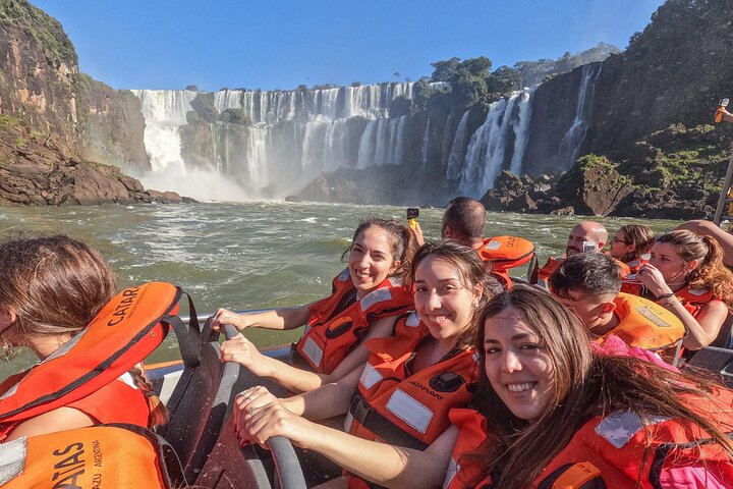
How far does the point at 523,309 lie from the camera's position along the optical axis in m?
1.20

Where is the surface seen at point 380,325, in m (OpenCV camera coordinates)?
(0.07, 0.39, 2.04)

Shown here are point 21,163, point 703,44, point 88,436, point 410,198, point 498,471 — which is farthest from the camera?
point 410,198

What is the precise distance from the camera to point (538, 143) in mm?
34906

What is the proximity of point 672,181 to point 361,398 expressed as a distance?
3030 centimetres

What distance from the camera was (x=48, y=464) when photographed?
2.86 feet

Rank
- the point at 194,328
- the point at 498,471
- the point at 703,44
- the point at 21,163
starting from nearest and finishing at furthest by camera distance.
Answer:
1. the point at 498,471
2. the point at 194,328
3. the point at 21,163
4. the point at 703,44

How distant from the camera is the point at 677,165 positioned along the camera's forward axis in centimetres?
2658

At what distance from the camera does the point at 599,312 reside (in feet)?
6.64

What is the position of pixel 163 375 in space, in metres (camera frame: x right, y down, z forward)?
(-1.17, 0.75, 2.43)

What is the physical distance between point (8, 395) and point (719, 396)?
177cm

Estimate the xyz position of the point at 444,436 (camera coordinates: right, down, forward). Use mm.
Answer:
(252, 622, 1366)

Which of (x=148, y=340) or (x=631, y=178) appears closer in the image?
(x=148, y=340)

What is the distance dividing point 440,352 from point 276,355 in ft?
4.90

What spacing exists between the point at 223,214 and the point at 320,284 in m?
16.2

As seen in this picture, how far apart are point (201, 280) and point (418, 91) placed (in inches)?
1998

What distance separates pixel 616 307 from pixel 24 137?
1349 inches

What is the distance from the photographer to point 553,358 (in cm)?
113

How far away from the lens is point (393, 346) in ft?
5.98

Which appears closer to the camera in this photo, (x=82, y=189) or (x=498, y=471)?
(x=498, y=471)

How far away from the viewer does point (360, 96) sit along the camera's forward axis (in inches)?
2014

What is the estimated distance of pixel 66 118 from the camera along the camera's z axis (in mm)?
35562

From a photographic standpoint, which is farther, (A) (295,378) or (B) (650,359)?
(A) (295,378)
